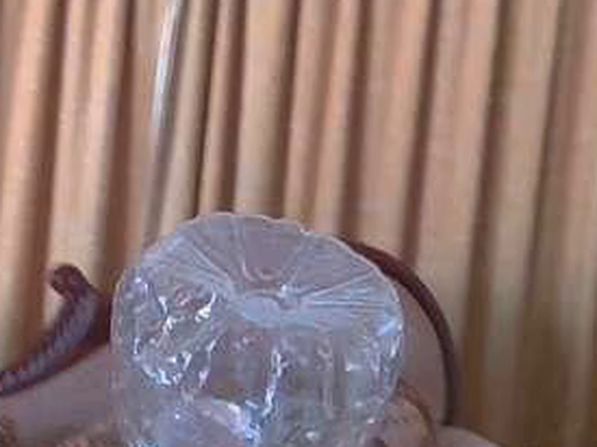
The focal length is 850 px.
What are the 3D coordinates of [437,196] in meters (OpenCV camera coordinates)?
(0.368, -0.071, 2.404)

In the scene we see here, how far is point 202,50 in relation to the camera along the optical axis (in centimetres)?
228.0

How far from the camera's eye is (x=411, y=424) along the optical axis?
1.505 metres

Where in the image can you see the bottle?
[255,365]

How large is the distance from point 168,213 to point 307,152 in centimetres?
42.3

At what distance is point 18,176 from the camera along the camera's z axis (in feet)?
7.153

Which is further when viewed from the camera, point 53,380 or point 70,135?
point 70,135

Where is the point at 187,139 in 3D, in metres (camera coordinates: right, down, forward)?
(-0.296, -0.221, 2.259)

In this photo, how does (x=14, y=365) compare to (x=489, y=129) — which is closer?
(x=14, y=365)

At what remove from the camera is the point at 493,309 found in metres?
2.419

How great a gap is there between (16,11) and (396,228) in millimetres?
1174

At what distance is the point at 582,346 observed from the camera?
2423 millimetres

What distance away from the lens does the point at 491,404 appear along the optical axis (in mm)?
2407

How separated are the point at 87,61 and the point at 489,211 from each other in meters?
1.156

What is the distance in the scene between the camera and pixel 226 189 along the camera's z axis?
2307 millimetres

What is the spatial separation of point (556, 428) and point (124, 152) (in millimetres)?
1378

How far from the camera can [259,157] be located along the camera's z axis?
2.328 meters
